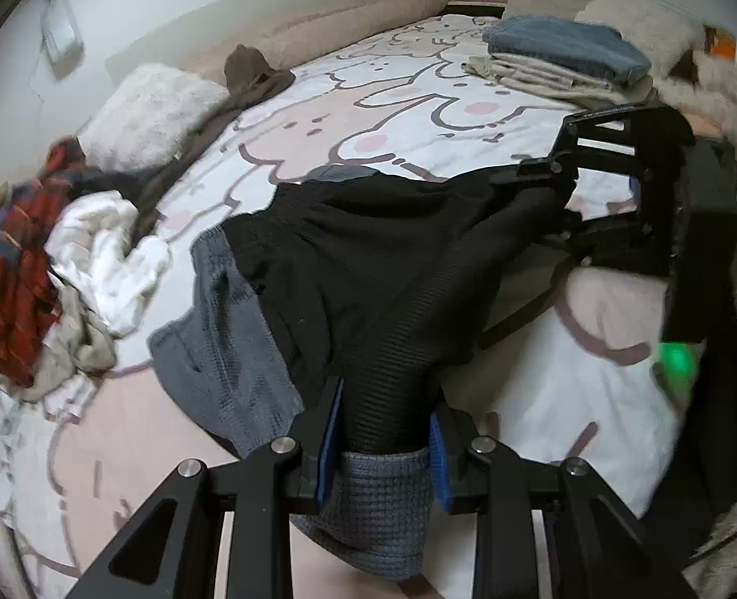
Looking through the camera, the black-and-grey garment at pixel (x=353, y=263) is about 18.5 cm away.
Looking through the camera, the bed at pixel (x=409, y=109) is about 39.7 cm away.
Looking through the camera, point (x=253, y=201) is about 33.7 cm away.
Looking through the camera, point (x=478, y=149) is about 29.4 cm away.
Looking through the camera, point (x=538, y=458) is about 12.6 cm away.
